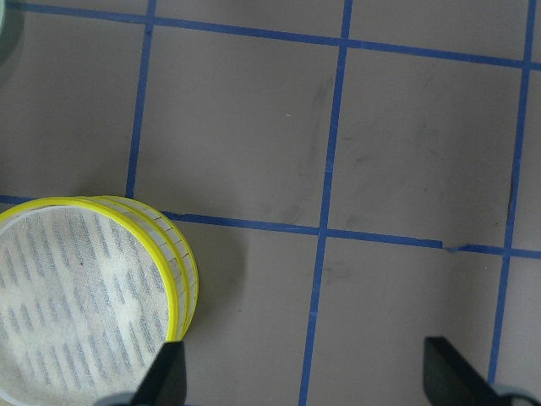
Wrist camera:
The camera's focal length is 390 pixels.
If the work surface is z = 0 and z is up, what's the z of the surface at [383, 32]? roughly 0 millimetres
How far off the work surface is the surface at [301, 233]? roughly 0 millimetres
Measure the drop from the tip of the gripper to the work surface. roughly 329 millimetres
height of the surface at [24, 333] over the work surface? roughly 88 millimetres
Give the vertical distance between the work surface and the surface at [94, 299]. roughly 87 millimetres
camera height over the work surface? roughly 487 millimetres
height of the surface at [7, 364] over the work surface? roughly 90 millimetres
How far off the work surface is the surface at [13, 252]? roughly 91 millimetres
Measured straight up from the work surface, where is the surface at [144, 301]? roughly 88 millimetres
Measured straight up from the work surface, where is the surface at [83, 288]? roughly 88 millimetres
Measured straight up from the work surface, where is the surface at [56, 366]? roughly 87 millimetres
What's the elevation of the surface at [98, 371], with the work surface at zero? roughly 88 millimetres
